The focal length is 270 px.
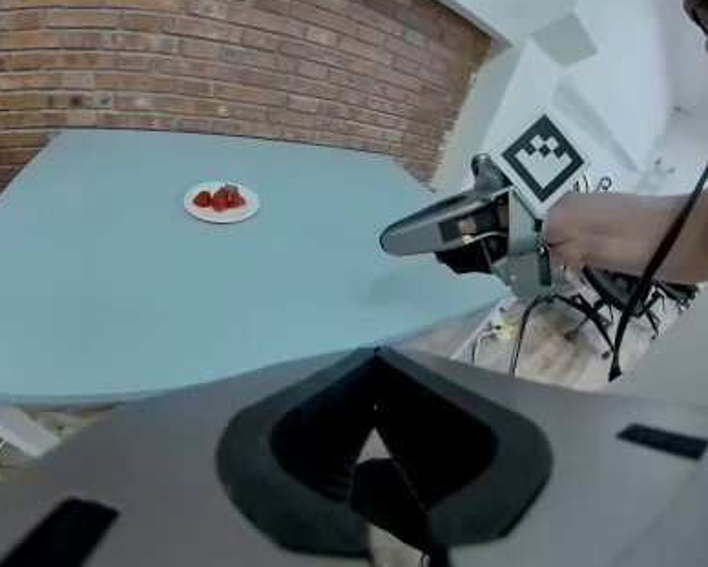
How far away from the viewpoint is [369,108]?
0.936m

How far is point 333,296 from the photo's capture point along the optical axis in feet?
1.532

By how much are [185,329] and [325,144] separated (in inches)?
34.60

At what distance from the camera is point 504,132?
3.541 ft

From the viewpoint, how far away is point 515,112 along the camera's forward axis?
1.015 metres

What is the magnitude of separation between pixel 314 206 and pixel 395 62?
71.9 cm

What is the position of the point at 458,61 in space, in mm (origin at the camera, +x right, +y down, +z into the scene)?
(466, -972, 913)

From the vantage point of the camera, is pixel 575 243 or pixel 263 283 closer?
pixel 575 243

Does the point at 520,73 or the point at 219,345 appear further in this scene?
the point at 520,73

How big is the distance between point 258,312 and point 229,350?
0.073m

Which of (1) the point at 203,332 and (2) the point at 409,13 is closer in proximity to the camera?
(1) the point at 203,332

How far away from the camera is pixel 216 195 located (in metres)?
0.496

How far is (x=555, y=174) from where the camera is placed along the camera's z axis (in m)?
0.161

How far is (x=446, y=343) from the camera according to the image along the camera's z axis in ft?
3.288

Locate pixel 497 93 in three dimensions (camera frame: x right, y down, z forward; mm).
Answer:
(652, -834, 952)

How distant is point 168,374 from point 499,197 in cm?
39.0

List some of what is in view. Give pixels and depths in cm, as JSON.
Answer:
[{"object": "plate", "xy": [234, 214], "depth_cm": 51.3}, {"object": "brick wall", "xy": [156, 30], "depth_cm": 46.8}]

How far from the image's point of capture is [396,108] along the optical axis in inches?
38.73
